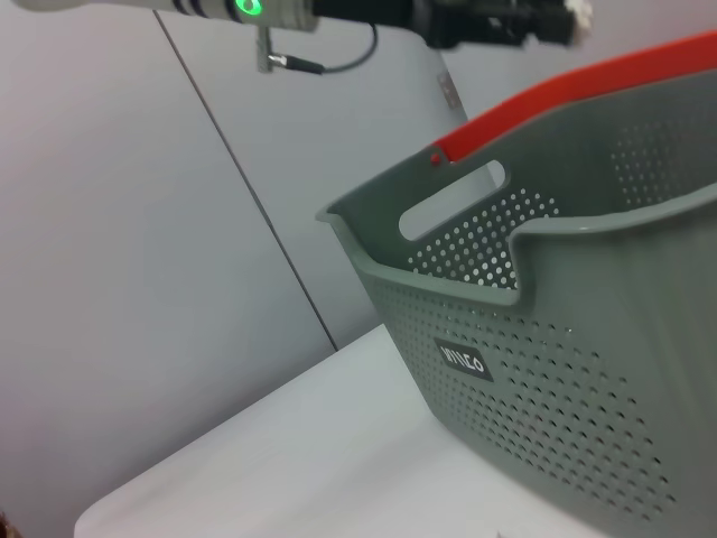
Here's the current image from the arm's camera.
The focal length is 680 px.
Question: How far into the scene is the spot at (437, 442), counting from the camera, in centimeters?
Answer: approx. 51.8 cm

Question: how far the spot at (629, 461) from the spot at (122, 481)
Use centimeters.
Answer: approx. 60.9 cm

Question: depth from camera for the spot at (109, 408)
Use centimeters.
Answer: approx. 73.8 cm

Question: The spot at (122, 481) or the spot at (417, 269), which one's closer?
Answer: the spot at (417, 269)

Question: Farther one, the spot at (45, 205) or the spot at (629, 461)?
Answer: the spot at (45, 205)

